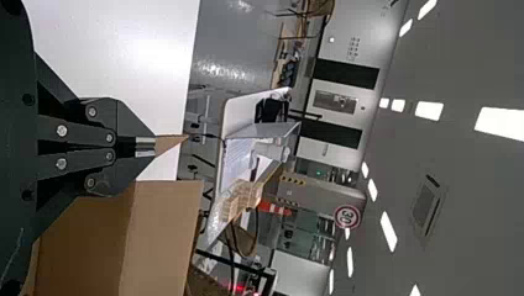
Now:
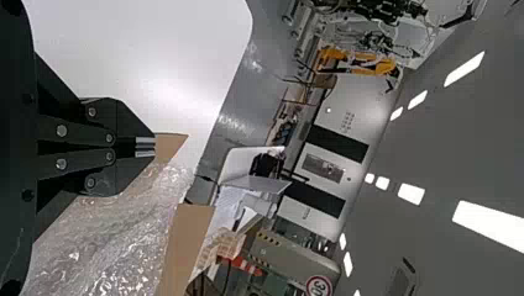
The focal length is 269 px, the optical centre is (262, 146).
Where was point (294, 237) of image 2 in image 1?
[317, 174]
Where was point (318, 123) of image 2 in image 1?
[322, 56]
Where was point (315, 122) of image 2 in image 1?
[319, 55]
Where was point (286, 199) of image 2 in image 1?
[302, 139]
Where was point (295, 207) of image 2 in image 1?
[314, 146]
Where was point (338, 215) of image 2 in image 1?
[356, 146]
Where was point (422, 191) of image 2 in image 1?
[440, 106]
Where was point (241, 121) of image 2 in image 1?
[240, 69]
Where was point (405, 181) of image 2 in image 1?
[422, 99]
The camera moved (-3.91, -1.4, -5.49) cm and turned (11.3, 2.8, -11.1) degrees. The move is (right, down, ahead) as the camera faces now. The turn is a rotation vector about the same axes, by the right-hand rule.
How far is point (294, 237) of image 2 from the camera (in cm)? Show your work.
Same point in image 1: (317, 174)
Lens distortion: small
Without the rotation = (317, 174) rotated by (-11.3, -2.8, 11.1) degrees = (294, 238)
Disparity in y = 238 - 237 = 1 px, too small to triangulate
Depth by eye ≈ 911.2 cm
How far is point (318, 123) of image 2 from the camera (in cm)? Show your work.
Same point in image 1: (322, 56)
Lens distortion: small
Without the rotation = (322, 56) rotated by (-11.3, -2.8, 11.1) degrees = (317, 123)
Disparity in x = 317 - 318 = -1 px, too small to triangulate
Depth by eye ≈ 891.1 cm
